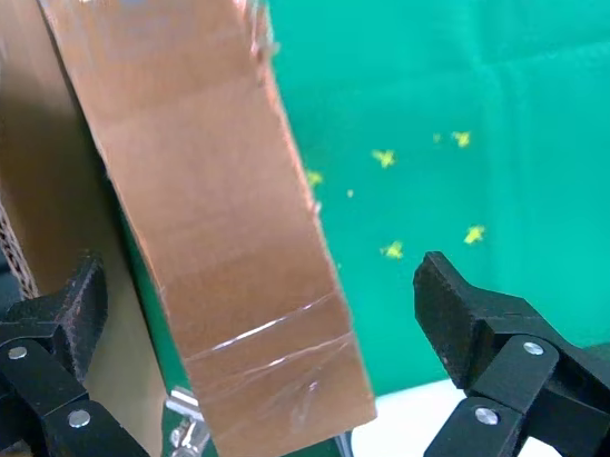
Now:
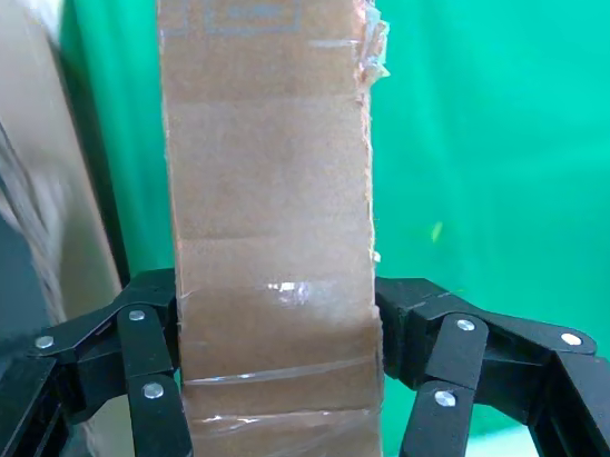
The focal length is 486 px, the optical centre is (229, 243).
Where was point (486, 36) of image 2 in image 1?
out of view
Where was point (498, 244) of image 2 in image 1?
[534, 153]
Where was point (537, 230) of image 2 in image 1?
[580, 137]
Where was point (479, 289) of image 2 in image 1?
[510, 205]
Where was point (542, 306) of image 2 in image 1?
[580, 224]
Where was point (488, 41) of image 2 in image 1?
out of view
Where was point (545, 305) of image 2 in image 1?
[583, 223]
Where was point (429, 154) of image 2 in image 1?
[461, 45]
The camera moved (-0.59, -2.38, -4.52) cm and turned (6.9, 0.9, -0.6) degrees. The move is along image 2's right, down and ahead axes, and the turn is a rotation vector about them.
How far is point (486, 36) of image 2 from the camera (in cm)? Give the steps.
In image 1: out of view, so can't triangulate
Depth ~ 41.2 cm
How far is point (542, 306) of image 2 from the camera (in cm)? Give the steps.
In image 1: (580, 224)
Lens distortion: small
Corrected for the turn = (580, 224) rotated by (-6.9, -0.9, 0.6) degrees = (569, 286)
Disparity in x = 569 - 542 = 27 px
Pixels from centre = 569 - 229 = 340 px
Depth = (focal length * move right - pixels from centre * move ahead) / disparity = (486 * (-0.59) - 340 * (-4.52)) / 27 = (-286.74 - (-1536.8)) / 27 = 1250.06 / 27 = 46.3 cm
